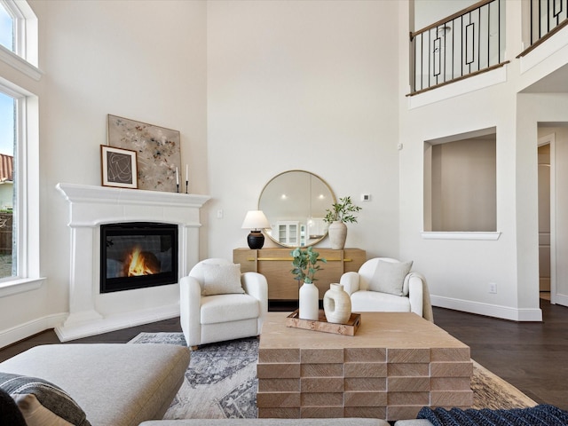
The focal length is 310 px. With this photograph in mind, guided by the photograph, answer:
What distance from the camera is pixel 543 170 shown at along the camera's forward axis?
202 inches

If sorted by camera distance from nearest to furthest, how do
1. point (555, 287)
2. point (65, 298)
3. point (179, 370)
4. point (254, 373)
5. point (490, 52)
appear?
point (179, 370)
point (254, 373)
point (65, 298)
point (555, 287)
point (490, 52)

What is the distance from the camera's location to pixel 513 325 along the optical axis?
3297mm

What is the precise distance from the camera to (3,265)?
2830 mm

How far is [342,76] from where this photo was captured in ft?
14.6

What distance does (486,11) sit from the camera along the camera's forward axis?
5148 millimetres

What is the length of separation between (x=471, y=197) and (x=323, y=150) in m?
2.46

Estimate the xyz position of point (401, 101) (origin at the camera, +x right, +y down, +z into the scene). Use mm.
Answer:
(1693, -1603, 4422)

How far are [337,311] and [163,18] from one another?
419 centimetres

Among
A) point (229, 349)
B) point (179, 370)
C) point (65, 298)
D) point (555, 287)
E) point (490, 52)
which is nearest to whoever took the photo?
point (179, 370)

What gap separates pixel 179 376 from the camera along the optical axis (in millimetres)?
1425

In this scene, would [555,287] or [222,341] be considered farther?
[555,287]

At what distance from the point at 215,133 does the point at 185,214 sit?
1.28 meters

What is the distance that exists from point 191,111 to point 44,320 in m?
2.95

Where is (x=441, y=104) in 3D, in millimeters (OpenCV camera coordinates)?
(2059, -1421, 4016)

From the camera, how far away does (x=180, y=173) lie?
161 inches

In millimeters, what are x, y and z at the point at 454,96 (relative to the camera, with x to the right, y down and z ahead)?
(2169, -1482, 3900)

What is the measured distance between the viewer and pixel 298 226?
432 centimetres

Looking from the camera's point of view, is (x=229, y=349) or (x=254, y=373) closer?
(x=254, y=373)

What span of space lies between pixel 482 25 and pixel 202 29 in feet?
15.4

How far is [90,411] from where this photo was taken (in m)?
0.98

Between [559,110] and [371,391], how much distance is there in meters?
3.84

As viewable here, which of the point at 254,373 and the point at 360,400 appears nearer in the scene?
the point at 360,400
